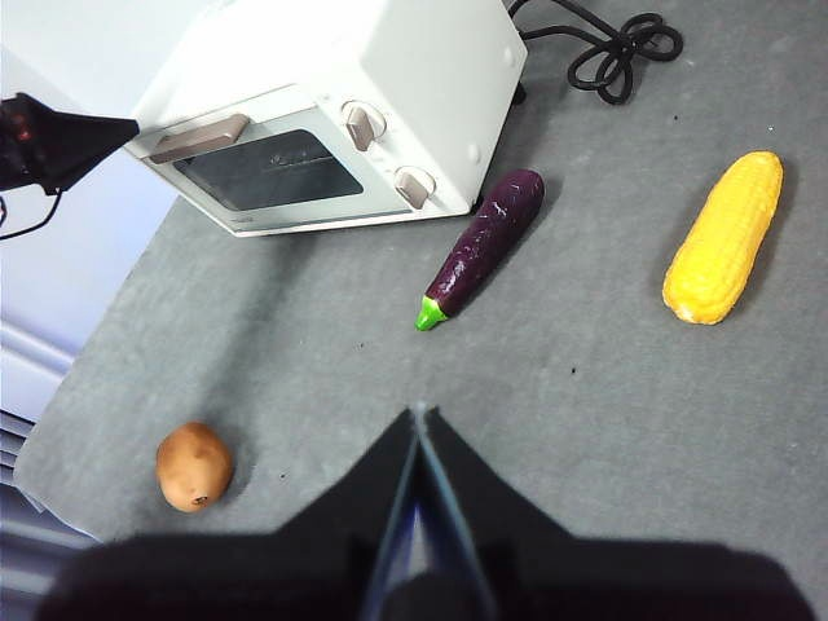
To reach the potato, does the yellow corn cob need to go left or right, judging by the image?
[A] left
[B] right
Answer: [A] left
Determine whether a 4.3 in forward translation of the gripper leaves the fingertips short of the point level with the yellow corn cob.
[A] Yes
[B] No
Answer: [A] Yes
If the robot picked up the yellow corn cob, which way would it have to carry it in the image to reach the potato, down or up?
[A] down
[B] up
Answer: [A] down
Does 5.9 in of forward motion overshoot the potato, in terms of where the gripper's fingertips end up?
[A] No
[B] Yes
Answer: [A] No
